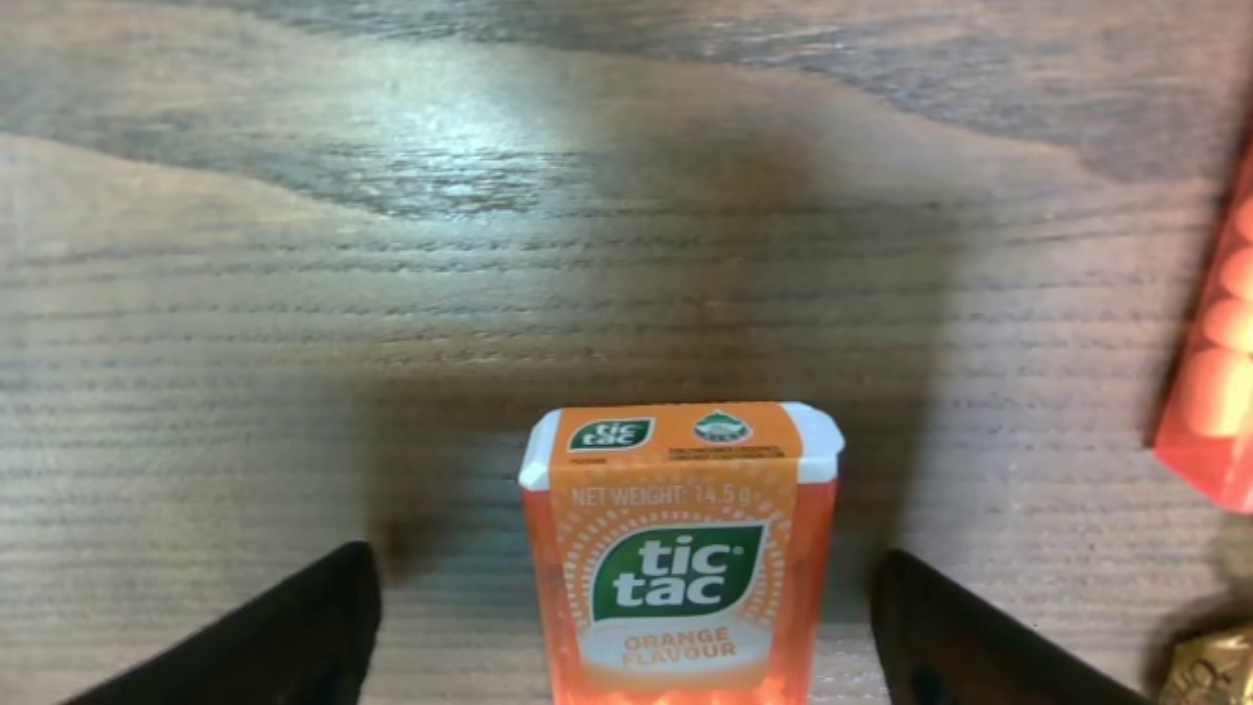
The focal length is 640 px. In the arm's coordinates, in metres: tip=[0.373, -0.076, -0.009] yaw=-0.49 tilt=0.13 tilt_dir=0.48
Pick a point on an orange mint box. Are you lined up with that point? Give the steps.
Orange mint box: at (674, 568)
Spot straight below the gripper: (614, 589)
Offset right in the picture ≈ 0.007 m
Offset up in the picture ≈ 0.017 m
Picture right, in the arm's axes = (cos(yaw), sin(yaw)) = (cos(-0.49), sin(-0.49)) = (0.882, -0.471)
Picture up, in the arm's axes = (-sin(yaw), cos(yaw)) = (0.471, 0.882)
Move = offset right × picture right + offset up × picture up = 0.007 × (0.882, -0.471) + 0.017 × (0.471, 0.882) = (0.014, 0.012) m
Target = tip + move = (0.373, -0.076) + (0.014, 0.012) = (0.387, -0.064) m
Length of the move = √(0.014² + 0.012²) = 0.018 m
Lined up (within 0.02 m)? 0.018 < 0.02, so yes
